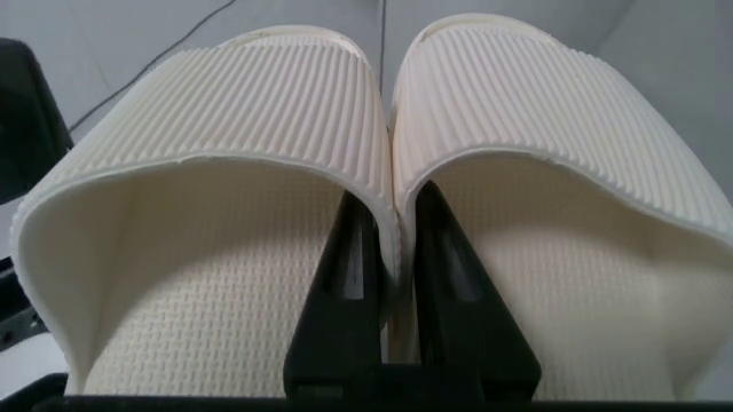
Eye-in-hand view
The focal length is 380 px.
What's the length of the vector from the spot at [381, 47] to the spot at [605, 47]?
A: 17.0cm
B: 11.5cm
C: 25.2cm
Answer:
C
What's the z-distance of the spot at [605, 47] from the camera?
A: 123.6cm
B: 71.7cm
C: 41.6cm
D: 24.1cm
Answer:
C
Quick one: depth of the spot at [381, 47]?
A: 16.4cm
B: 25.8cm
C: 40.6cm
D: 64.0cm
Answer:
C
